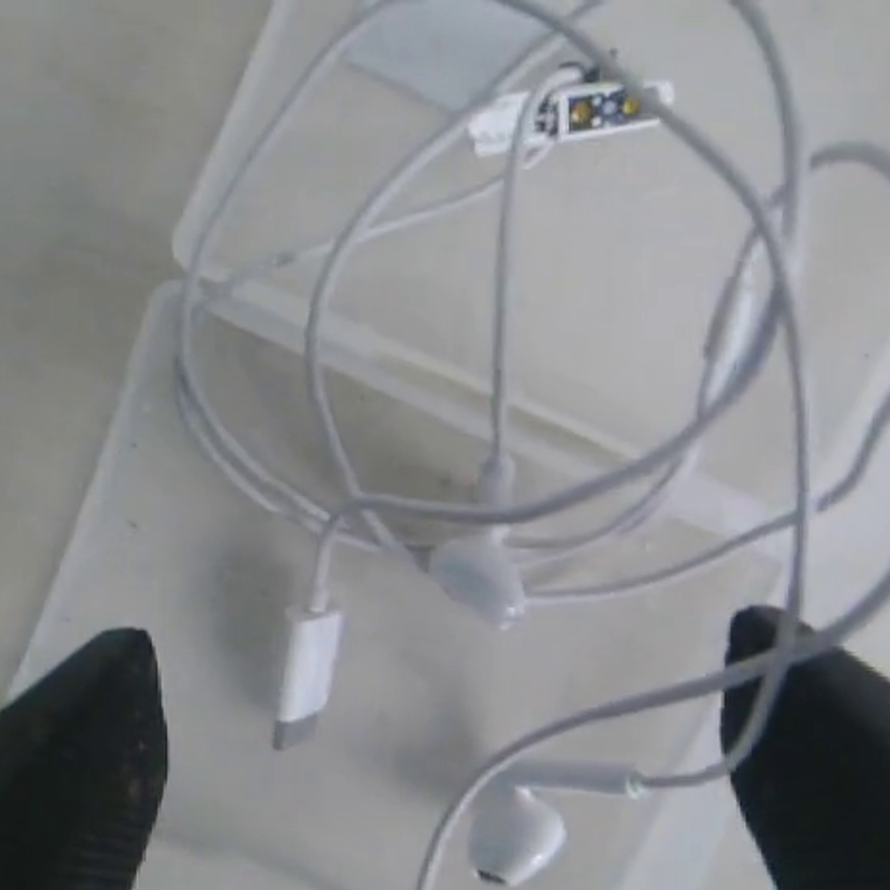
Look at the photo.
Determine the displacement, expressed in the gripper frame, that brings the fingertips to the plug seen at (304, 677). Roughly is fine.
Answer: Left: 21 mm, down: 22 mm, forward: 34 mm.
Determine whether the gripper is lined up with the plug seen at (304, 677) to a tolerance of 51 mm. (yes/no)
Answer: Yes.
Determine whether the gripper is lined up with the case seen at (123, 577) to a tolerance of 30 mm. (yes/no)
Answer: No.
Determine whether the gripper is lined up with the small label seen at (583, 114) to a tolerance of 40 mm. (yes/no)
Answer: No.
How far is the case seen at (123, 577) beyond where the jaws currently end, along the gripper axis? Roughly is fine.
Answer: 38 mm.
